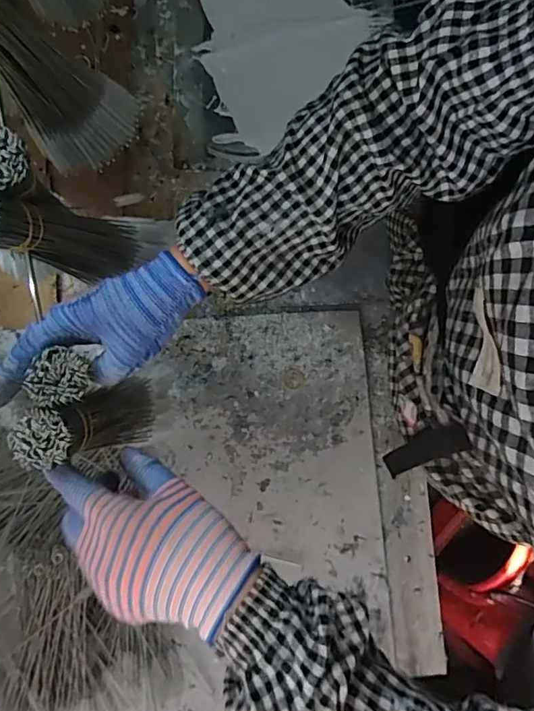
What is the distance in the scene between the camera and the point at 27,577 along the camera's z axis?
0.57m

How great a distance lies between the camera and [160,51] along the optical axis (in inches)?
27.43

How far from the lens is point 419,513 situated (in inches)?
28.34

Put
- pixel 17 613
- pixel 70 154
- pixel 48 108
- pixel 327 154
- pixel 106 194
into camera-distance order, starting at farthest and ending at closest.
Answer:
pixel 106 194
pixel 17 613
pixel 70 154
pixel 48 108
pixel 327 154

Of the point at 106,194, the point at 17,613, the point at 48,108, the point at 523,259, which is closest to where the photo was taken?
the point at 523,259

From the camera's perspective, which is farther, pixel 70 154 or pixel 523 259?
pixel 70 154

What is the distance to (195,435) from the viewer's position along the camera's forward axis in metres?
0.68

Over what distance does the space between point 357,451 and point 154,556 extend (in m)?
0.42

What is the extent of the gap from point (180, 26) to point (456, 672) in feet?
4.62

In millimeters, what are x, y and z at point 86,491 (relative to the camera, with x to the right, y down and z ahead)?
(-122, 90, 344)

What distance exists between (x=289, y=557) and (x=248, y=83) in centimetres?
66.5

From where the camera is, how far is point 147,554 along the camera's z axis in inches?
12.96

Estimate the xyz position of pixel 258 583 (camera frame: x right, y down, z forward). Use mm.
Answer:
(-6, 138, 323)

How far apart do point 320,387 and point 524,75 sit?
486mm

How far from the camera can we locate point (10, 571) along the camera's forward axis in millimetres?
571

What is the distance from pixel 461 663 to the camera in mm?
1237

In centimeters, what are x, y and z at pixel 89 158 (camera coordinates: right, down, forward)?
(-18.8, -20.8, 50.2)

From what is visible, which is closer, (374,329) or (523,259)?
(523,259)

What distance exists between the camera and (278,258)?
38.3 cm

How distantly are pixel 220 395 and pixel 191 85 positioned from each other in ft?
1.48

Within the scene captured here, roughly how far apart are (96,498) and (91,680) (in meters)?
0.39

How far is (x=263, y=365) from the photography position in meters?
0.69
